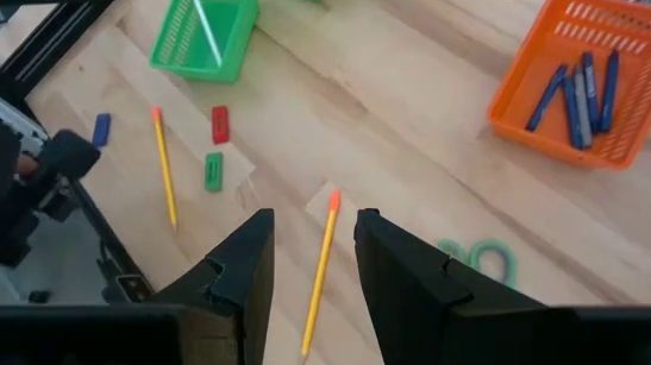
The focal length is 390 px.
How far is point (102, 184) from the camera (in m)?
0.541
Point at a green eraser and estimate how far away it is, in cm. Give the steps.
Position in the image: (212, 180)
Endpoints: (213, 152), (213, 192)
Span in pixels = 192 - 152 = 40 px
True span ≈ 5.1 cm
Distance from the camera = focal length * true span / span in pixels = 390 * 5.1 / 40 = 49.7 cm
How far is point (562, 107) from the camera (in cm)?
38.3
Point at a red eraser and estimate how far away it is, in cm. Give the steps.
Position in the image: (220, 126)
Endpoints: (220, 106), (220, 143)
Span in pixels = 143 - 106 = 37 px
True span ≈ 5.0 cm
Distance from the camera = focal length * true span / span in pixels = 390 * 5.0 / 37 = 52.7 cm
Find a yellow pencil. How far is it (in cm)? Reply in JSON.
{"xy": [157, 109], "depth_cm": 54.3}
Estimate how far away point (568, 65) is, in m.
0.391
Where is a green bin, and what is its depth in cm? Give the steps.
Position in the image: (181, 55)
Endpoints: (169, 8), (250, 33)
Span in pixels = sqrt((250 - 169)^2 + (33 - 8)^2) = 85 px
True span ≈ 11.9 cm
Distance from the camera = focal length * true span / span in pixels = 390 * 11.9 / 85 = 54.6 cm
